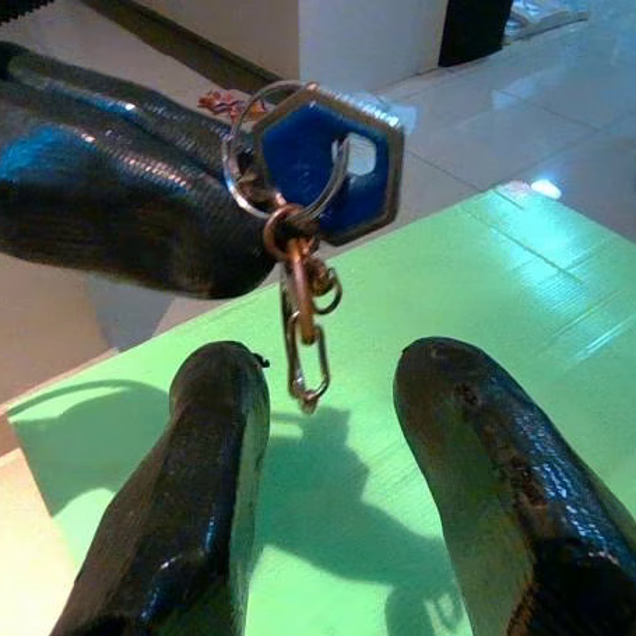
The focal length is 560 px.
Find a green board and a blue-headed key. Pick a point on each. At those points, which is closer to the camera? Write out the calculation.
Green board: pixel (628, 348), depth ≈ 36.4 cm
Blue-headed key: pixel (299, 136), depth ≈ 8.1 cm
Comparison: 8.1 < 36.4
Answer: blue-headed key
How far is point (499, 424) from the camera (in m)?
0.07
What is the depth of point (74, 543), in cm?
27.4
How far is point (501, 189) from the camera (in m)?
0.49
